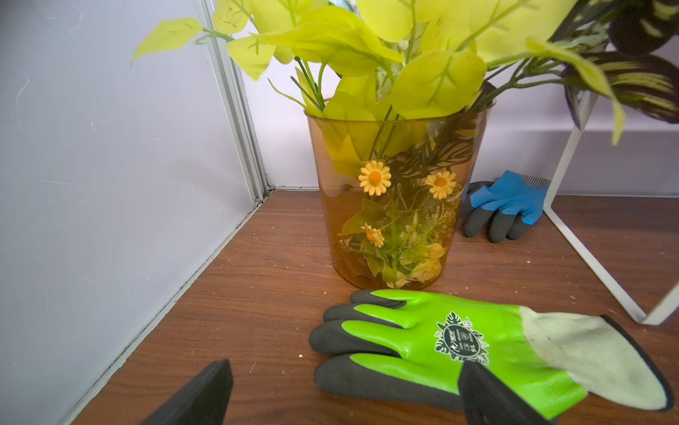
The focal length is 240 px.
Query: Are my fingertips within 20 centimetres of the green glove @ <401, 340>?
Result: yes
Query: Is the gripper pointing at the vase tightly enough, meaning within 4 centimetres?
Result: no
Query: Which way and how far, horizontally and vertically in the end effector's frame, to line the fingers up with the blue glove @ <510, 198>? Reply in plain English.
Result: Aligning the claw with the blue glove @ <510, 198> in the gripper's frame takes 24.9 centimetres to the right and 3.4 centimetres down.
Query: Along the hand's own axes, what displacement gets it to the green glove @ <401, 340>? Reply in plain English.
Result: Move the gripper 5.1 centimetres to the right, 7.6 centimetres down and 7.2 centimetres forward.
